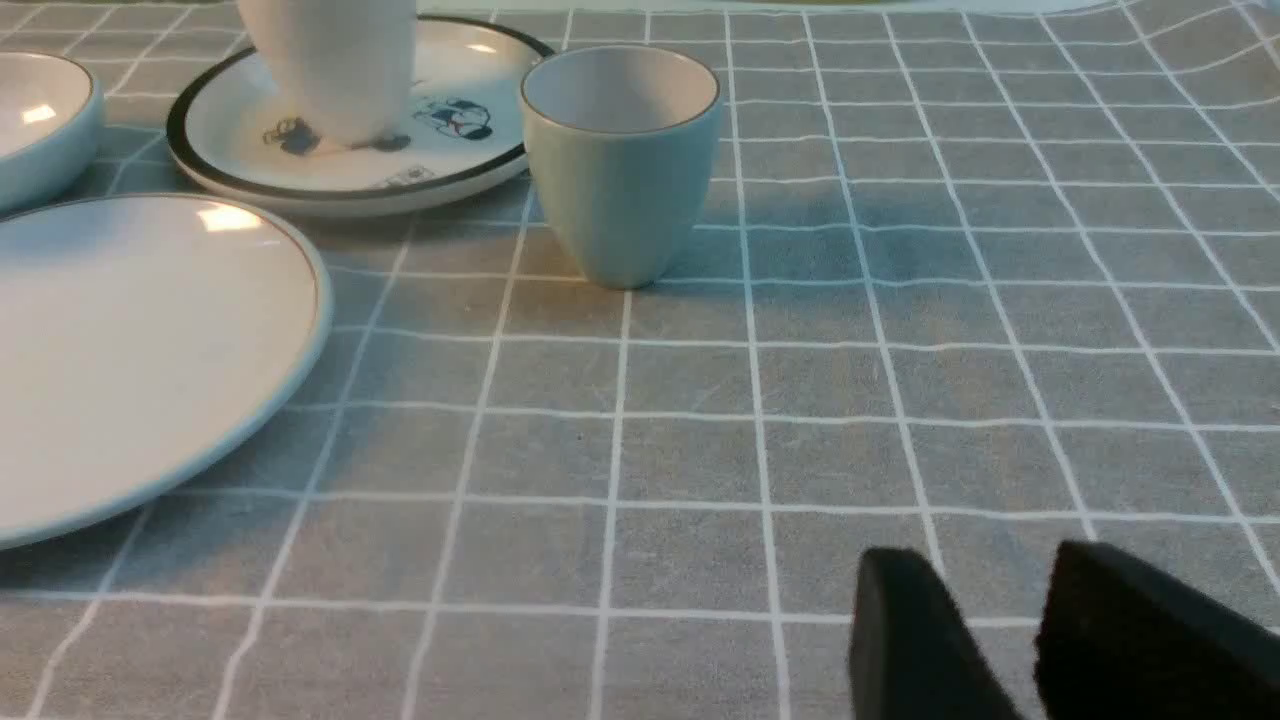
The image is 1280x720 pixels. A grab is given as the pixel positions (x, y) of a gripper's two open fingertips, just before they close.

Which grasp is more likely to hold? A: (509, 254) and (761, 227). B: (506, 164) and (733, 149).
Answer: B

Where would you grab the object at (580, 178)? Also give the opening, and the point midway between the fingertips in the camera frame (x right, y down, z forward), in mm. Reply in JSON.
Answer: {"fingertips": [[503, 161], [739, 156]], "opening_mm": 90, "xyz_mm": [-13, -83, 347]}

